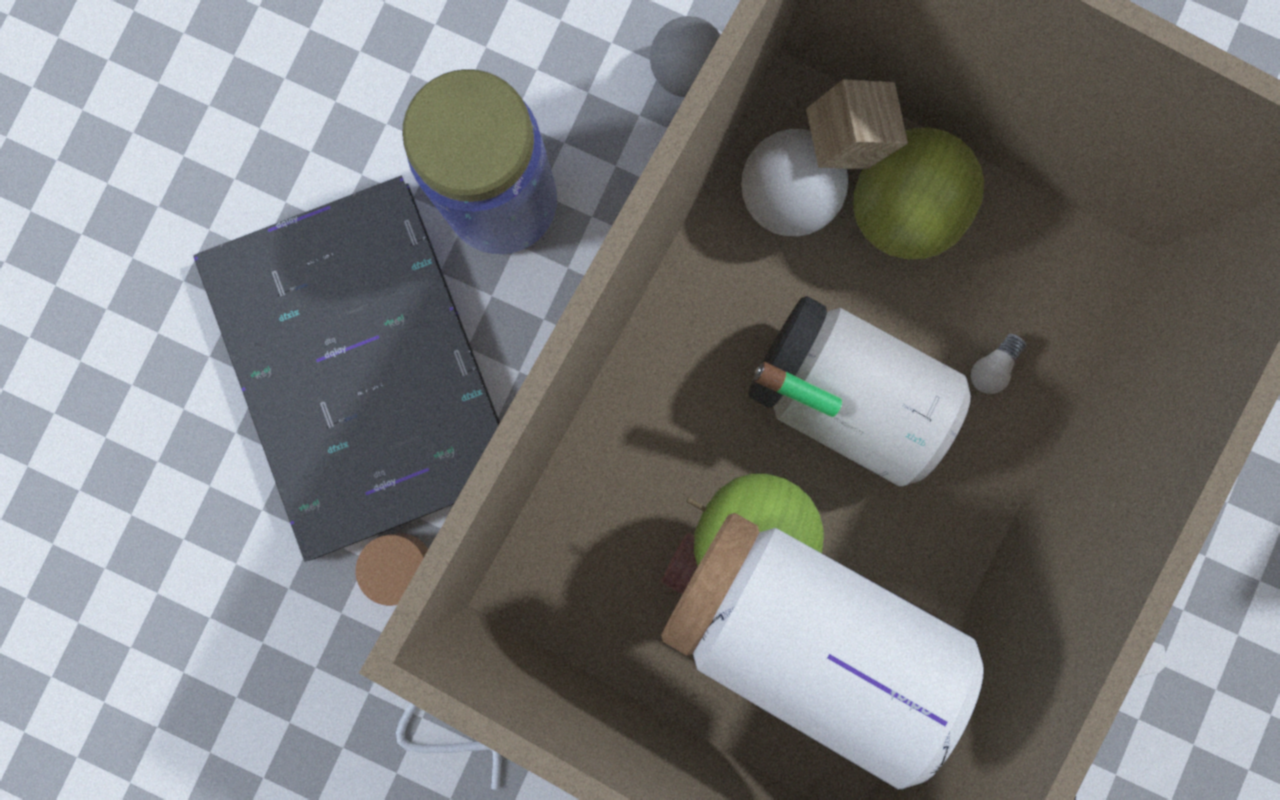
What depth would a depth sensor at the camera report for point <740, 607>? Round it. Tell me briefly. The camera is 0.38 meters from point <740, 607>.
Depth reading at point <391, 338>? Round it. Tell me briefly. About 0.54 meters.
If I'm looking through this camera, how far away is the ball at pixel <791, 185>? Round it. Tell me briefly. The camera is 0.50 meters from the ball at pixel <791, 185>.
